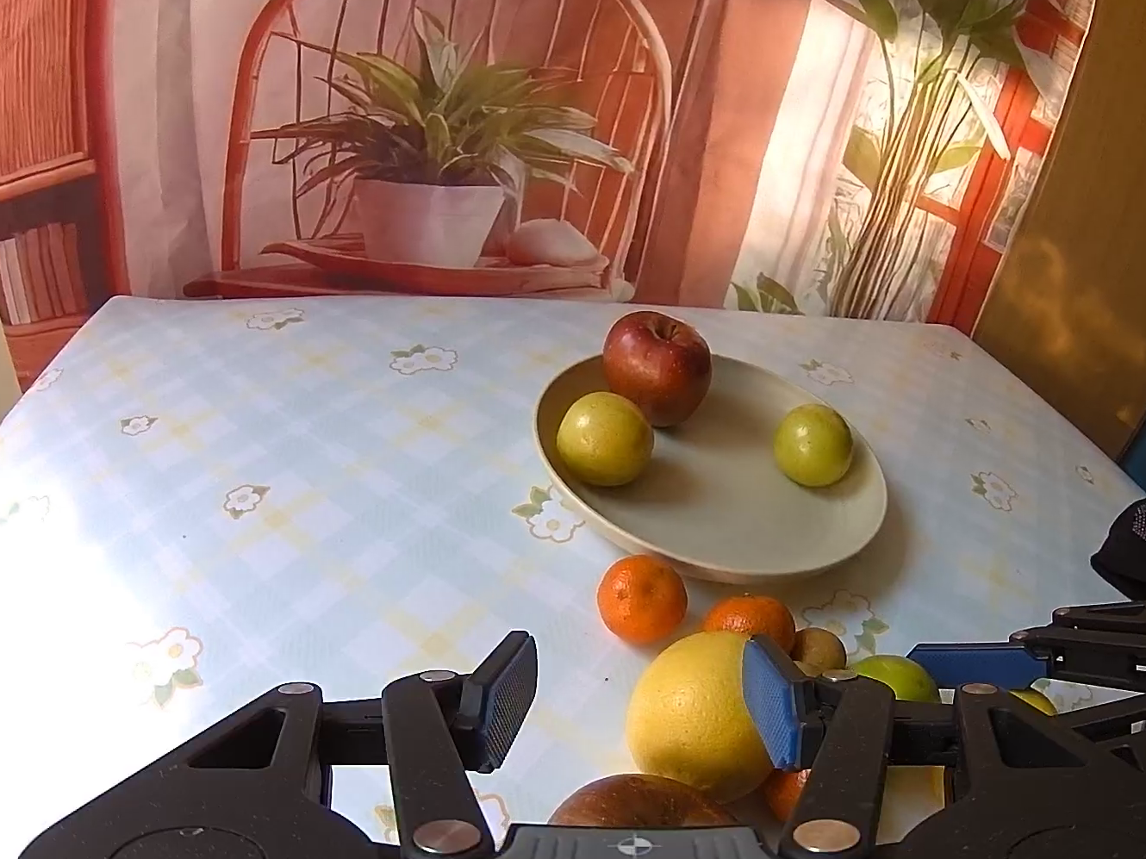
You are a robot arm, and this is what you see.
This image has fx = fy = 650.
<question>In the image, to move the red apple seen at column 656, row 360 to the pale round plate seen at column 713, row 504, is the direction down or up?</question>
<answer>down</answer>
<question>I need to know whether the yellow fruit seen at column 603, row 434 is too wide for fingers that open to 9.1 cm. Is it? Return a boolean.</question>
<answer>false</answer>
<question>Which is it in the photo: is the yellow fruit seen at column 603, row 434 up or down from the small orange seen at column 641, row 597?</question>
<answer>up</answer>
